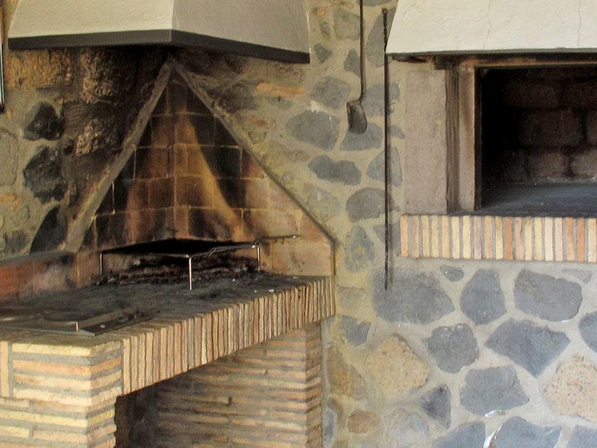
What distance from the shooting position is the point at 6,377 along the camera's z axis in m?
2.83

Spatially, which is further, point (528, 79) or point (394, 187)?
point (528, 79)

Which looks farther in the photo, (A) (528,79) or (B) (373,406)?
(A) (528,79)

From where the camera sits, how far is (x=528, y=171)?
526cm

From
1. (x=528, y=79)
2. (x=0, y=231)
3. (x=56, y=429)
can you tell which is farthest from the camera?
(x=528, y=79)

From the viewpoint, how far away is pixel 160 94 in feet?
14.0

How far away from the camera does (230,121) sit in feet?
13.8

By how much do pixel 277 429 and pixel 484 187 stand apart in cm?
162

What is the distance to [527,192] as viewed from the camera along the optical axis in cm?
464

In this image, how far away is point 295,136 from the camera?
4095 millimetres

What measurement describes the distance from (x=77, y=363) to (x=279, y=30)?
162 centimetres

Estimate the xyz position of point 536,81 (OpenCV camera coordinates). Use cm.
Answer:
(127, -76, 519)

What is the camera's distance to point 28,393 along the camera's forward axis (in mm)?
2810

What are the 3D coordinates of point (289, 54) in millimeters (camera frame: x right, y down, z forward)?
(-33, -665, 3864)

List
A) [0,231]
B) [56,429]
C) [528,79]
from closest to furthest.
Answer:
[56,429] < [0,231] < [528,79]

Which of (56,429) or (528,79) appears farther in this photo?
(528,79)

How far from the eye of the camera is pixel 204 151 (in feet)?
14.0

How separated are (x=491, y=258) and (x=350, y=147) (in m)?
0.73

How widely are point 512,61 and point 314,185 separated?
0.95 metres

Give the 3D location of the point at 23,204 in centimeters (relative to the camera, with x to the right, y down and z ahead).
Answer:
(-99, -7, 362)

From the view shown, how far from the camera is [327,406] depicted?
4134mm

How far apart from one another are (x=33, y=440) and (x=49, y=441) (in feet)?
0.18

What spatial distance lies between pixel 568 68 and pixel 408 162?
1.10 m
